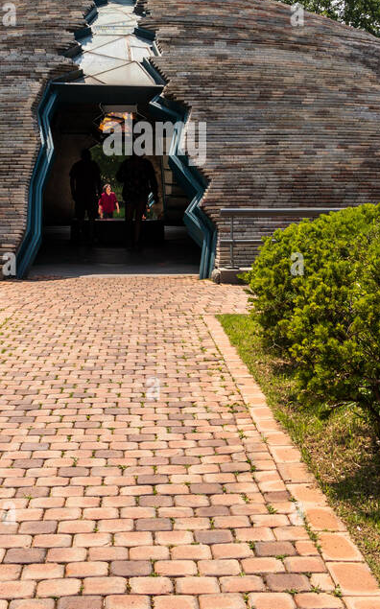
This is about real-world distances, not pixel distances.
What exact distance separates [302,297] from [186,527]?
7.28 ft

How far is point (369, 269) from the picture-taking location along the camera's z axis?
17.9ft

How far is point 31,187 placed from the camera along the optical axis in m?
13.9

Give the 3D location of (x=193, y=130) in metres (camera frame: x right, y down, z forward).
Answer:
(0.07, -3.08, 14.55)

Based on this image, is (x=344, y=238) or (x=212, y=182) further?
(x=212, y=182)

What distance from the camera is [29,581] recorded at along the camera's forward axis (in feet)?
12.9

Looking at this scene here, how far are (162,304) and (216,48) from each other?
25.0 ft

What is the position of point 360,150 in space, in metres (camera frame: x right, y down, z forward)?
(3.10, -2.81, 15.03)

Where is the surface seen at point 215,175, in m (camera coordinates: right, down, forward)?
(0.43, -2.17, 13.94)

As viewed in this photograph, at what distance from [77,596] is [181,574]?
0.50 m

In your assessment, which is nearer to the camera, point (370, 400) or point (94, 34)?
point (370, 400)

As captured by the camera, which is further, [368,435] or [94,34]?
[94,34]

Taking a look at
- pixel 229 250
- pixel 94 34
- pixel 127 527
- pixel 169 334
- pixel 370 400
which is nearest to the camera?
pixel 127 527

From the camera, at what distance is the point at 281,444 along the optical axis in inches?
229

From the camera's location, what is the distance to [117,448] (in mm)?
5633

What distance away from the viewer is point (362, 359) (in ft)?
17.0

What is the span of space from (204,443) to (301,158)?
9.62 meters

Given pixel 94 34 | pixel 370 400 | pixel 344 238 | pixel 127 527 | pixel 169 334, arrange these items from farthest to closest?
pixel 94 34 > pixel 169 334 > pixel 344 238 > pixel 370 400 > pixel 127 527

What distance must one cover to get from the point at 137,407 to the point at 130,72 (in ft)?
34.3

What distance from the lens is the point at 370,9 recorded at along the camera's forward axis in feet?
129

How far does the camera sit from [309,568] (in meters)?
4.15

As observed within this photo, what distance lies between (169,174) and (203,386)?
19035mm

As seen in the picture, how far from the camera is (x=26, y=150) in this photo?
14026 millimetres
